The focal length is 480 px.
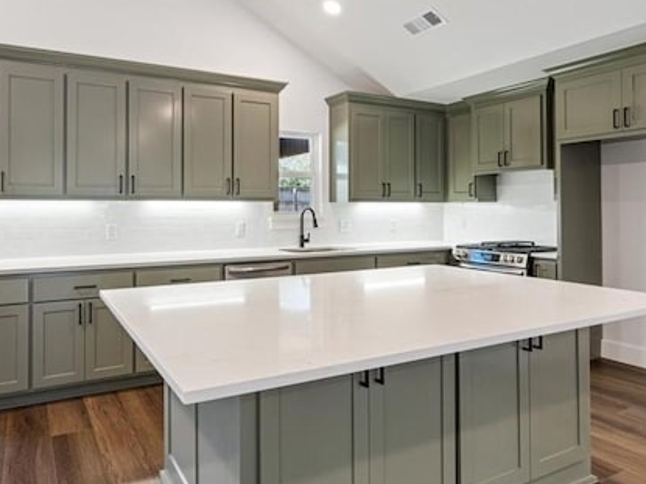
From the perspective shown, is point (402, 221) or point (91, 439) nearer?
point (91, 439)

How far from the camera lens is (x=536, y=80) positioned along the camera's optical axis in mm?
4316

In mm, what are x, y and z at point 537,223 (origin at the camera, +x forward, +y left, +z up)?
(4862, -1991, 196)

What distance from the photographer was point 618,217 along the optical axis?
449 cm

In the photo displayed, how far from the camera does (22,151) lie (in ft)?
10.0

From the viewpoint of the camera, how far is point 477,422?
2.05m

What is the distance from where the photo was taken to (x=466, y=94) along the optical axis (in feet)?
16.2

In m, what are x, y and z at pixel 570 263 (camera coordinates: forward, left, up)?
(4.27, -1.99, -0.16)

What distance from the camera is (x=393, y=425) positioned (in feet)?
5.92

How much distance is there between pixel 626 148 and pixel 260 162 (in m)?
3.06

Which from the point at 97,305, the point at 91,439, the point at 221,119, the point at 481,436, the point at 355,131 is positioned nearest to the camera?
the point at 481,436

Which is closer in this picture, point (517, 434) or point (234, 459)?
point (234, 459)

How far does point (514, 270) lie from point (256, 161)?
240 cm

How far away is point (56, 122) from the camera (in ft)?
10.4

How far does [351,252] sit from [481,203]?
1796 mm

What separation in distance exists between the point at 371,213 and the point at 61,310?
3.27 meters

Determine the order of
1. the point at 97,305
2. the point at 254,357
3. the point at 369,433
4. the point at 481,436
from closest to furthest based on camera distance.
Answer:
the point at 254,357, the point at 369,433, the point at 481,436, the point at 97,305

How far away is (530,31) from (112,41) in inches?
127

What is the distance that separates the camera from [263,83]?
161 inches

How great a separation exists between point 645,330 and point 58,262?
4.69 m

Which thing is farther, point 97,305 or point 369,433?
point 97,305

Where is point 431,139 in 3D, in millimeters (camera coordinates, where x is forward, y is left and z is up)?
(5330, -1147, 1126)

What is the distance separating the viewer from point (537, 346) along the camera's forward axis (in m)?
2.23
